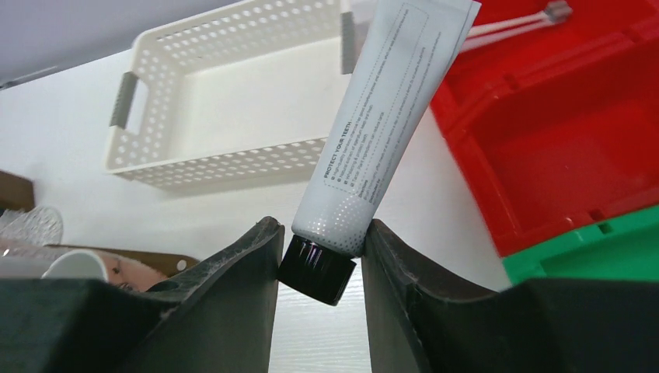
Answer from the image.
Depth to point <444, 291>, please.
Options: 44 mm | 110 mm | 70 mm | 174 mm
70 mm
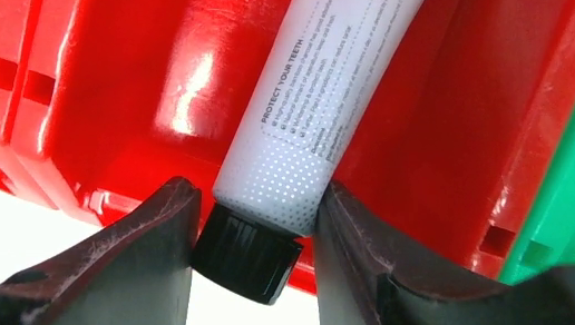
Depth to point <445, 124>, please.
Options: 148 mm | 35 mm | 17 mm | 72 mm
148 mm
